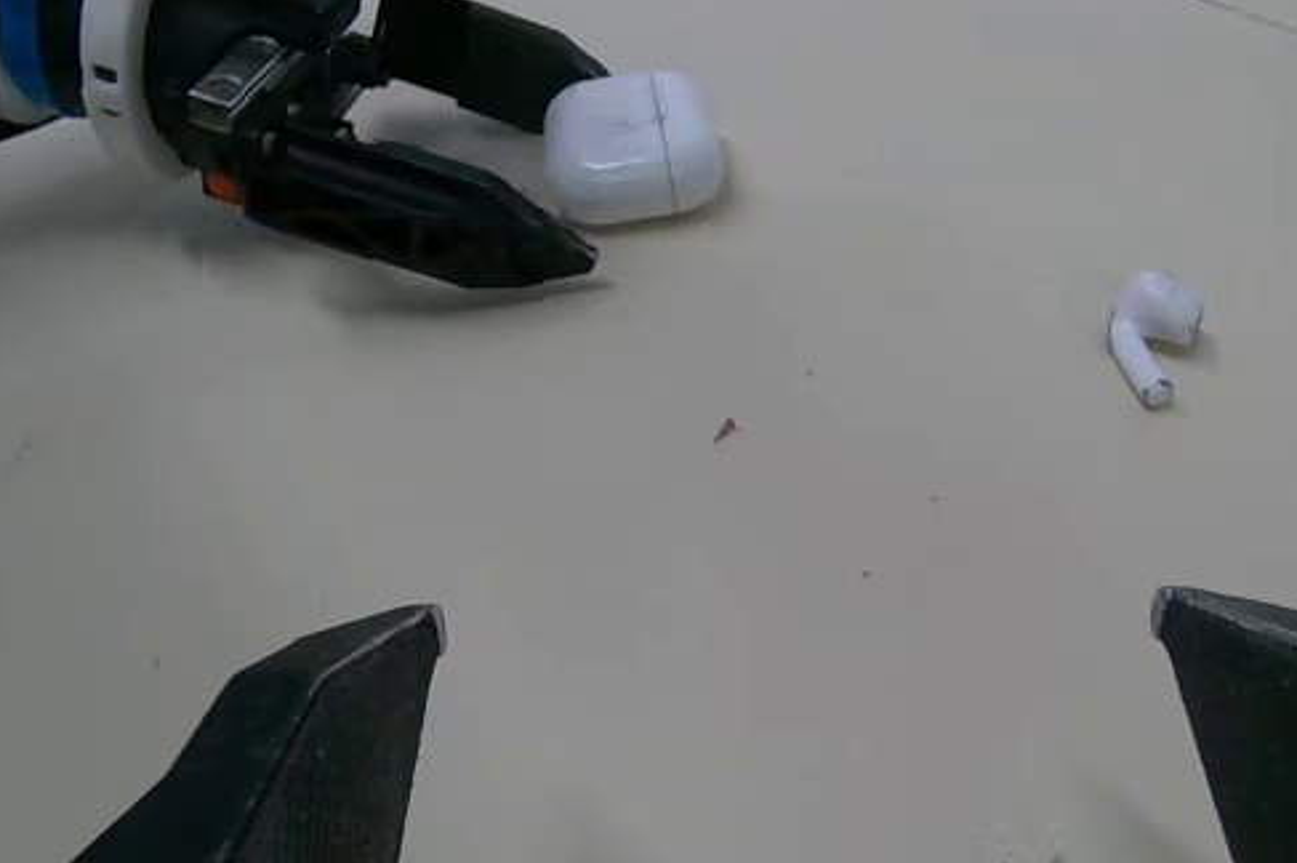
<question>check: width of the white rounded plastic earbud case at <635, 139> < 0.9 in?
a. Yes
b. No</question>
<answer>b</answer>
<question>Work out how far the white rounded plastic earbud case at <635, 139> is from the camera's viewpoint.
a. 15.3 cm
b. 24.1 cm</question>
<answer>b</answer>
